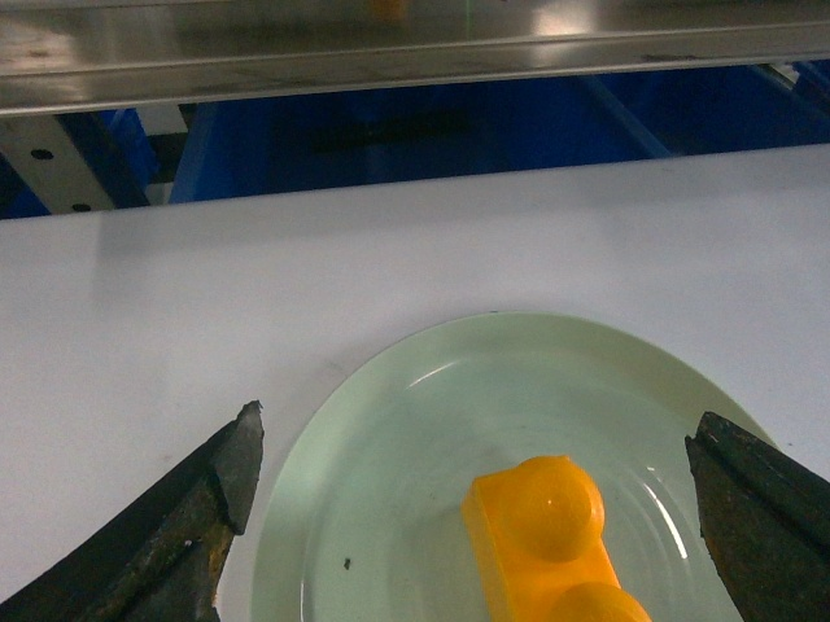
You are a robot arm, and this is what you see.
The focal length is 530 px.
- Is the orange-yellow block @ 534,515 out of reach for the gripper fingertips if they can only go 4.2 in in a straight line?
- No.
- Say whether the orange-yellow block @ 534,515 appears up or down from the green plate @ 480,394 in the image.
- Down.
- In the camera view, which horizontal direction from the green plate @ 480,394 is the gripper in?
- Left.
- Does the green plate @ 480,394 have to move farther from or closer to the camera to get to the orange-yellow block @ 534,515?
- Closer.
